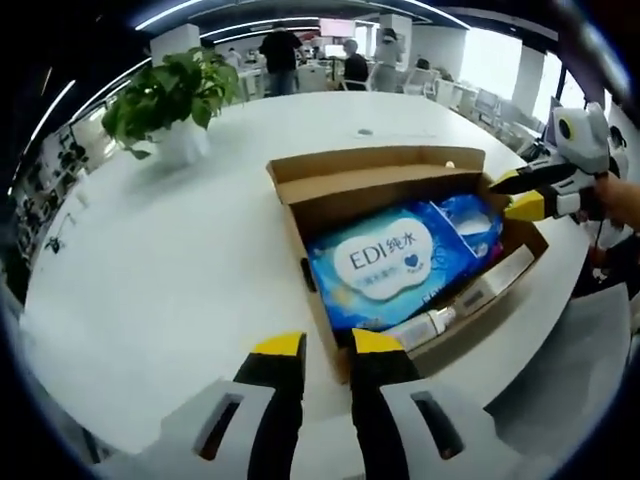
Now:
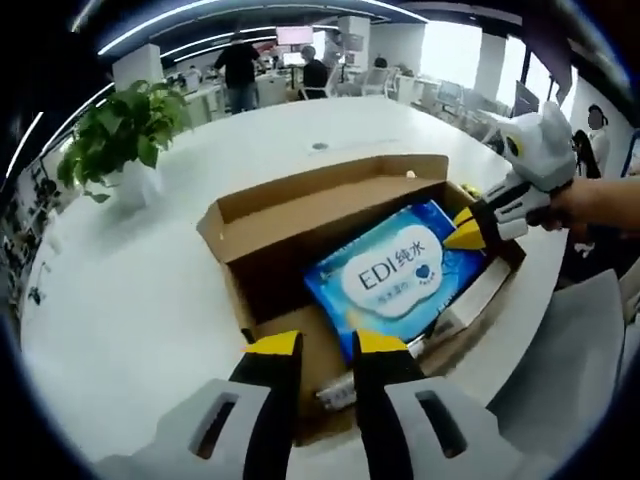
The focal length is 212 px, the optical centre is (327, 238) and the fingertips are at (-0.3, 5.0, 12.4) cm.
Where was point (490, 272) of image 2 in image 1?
[511, 259]
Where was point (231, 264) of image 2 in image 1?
[293, 206]
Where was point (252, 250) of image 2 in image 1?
[312, 197]
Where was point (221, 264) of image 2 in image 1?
[283, 205]
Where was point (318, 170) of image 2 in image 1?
[367, 149]
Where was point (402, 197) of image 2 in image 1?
[442, 179]
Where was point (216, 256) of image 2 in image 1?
[280, 197]
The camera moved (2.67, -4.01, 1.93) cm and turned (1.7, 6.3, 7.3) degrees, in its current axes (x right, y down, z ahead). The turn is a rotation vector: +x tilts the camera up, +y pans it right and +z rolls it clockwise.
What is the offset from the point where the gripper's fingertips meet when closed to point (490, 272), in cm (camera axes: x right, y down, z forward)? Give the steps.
In image 1: (511, 259)
Lens distortion: too large to triangulate
Depth ≈ 18.3 cm
Right of the camera ≈ 18.2 cm
Down from the camera ≈ 3.8 cm
From the fingertips = (right, down, depth) - fingertips = (18.2, 3.8, 18.3) - (-0.3, 5.0, 12.4) = (18.5, -1.2, 5.9) cm
Is that point where the fingertips would close? no
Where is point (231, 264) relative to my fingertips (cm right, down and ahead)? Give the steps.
In image 1: (293, 206)
Lens distortion: small
With the camera's turn undone = (293, 206) rotated by (-1.7, -6.3, -7.3) degrees = (265, 218)
Disparity in y = 218 - 264 = -46 px
Pixels from centre = 218 - 238 = -20 px
Depth = (focal length · move down - pixels from centre · move ahead) / disparity = (212 · (-4.01) - (-20) · 1.93) / (-46) = (-850.12 - (-38.6)) / (-46) = -811.52 / (-46) = 17.6 cm
Right of the camera ≈ -8.7 cm
Down from the camera ≈ 2.4 cm
From the fingertips = (right, down, depth) - fingertips = (-8.7, 2.4, 17.6) - (-0.3, 5.0, 12.4) = (-8.4, -2.6, 5.2) cm
Is that point where the fingertips would close? no
